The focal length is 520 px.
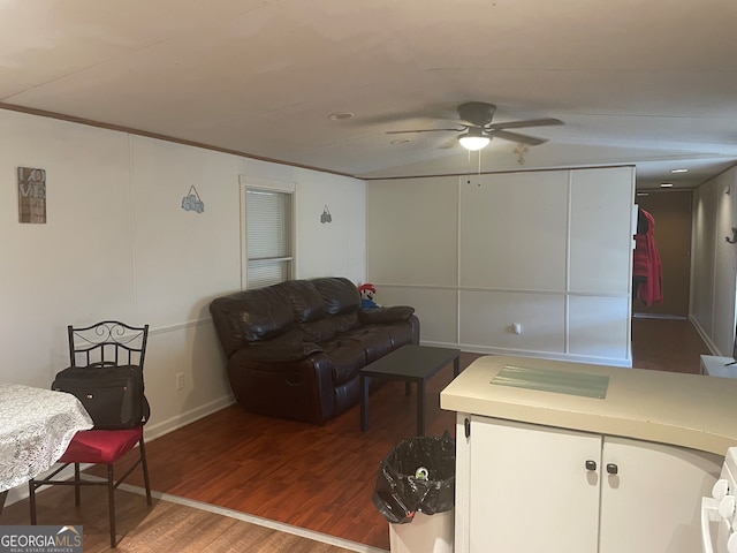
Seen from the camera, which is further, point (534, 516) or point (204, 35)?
point (204, 35)

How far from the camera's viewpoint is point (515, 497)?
5.90ft

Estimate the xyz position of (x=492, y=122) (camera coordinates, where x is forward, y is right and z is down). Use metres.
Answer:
(4.18, 0.99, -1.23)

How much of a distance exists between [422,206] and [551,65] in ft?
12.4

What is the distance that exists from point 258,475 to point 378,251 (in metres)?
3.98

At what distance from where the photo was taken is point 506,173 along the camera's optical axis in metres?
5.96

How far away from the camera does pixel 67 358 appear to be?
3.13 m

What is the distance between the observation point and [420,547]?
2006 millimetres

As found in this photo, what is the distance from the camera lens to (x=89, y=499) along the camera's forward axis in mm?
2877

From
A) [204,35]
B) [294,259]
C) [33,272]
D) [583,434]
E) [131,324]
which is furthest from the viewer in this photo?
[294,259]

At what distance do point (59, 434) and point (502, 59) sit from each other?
2595 millimetres

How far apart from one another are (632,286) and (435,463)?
14.7 feet

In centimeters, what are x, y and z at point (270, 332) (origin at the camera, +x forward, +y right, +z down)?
(428, -81, 46)

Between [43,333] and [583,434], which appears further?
[43,333]

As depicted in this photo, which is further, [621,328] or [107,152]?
[621,328]

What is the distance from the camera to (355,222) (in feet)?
21.5

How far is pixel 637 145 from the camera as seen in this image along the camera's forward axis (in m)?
5.11

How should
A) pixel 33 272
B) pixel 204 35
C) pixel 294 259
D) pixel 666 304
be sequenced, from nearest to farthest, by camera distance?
pixel 204 35
pixel 33 272
pixel 294 259
pixel 666 304

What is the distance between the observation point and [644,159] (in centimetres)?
528

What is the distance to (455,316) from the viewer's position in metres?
6.34

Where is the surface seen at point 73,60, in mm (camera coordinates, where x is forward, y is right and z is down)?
(2266, -1280, -935)

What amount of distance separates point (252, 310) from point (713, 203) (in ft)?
19.8

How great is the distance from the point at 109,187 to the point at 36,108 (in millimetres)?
621
